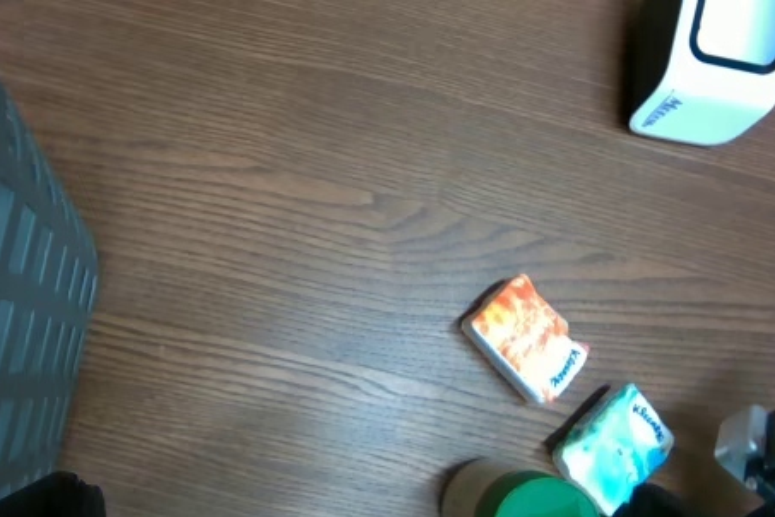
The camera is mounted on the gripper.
(1) Looking at the picture, what's the actual width of the packet at (517, 331) (mm)? Number only.
Solution: 54
(2) What would the packet at (517, 331) measure tip to tip (mm)? Number only.
Solution: 75
